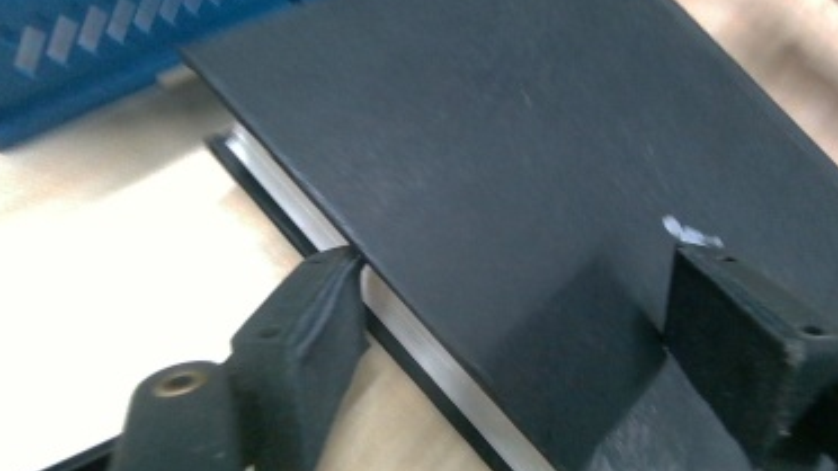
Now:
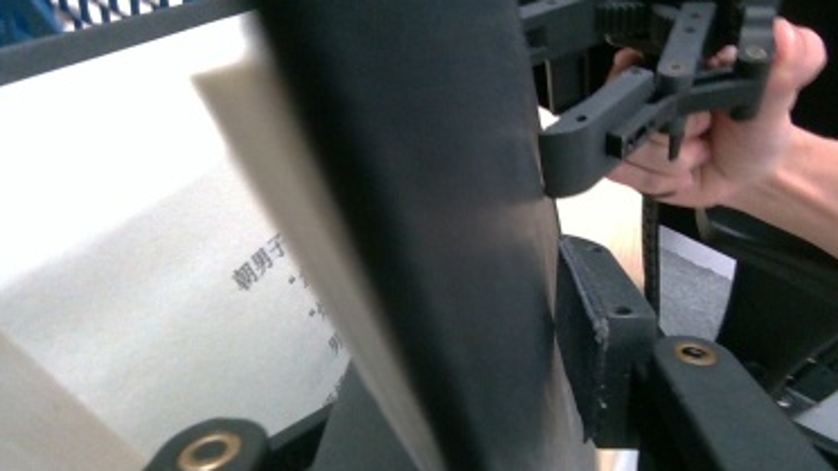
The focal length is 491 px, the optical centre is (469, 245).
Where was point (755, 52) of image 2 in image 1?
out of view
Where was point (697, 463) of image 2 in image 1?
on the gripper
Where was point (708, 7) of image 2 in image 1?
out of view
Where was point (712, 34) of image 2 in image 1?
out of view
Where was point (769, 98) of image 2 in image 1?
out of view
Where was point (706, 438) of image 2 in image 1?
on the gripper
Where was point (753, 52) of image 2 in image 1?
out of view
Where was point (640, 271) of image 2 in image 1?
out of view
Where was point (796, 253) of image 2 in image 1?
out of view
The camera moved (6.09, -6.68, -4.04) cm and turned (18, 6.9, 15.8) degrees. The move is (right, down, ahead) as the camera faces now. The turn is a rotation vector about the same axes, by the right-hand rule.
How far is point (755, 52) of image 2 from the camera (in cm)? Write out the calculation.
In image 1: out of view, so can't triangulate
Estimated depth ≈ 14.8 cm
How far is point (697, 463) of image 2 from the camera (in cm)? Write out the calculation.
In image 1: it moves with the camera, so can't triangulate
Estimated depth ≈ 5.4 cm
